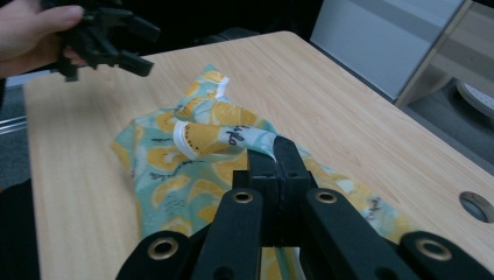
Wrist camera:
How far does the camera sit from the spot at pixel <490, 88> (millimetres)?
Approximately 1076 mm.

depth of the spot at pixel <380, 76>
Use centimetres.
143 cm or so.

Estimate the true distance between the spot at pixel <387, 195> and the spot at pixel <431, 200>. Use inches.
roughly 3 in

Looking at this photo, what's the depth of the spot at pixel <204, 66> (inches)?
Roughly 21 in.

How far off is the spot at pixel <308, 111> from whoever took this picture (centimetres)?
Somewhere near 46 cm.

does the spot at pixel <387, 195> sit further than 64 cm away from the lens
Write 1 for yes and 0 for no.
0

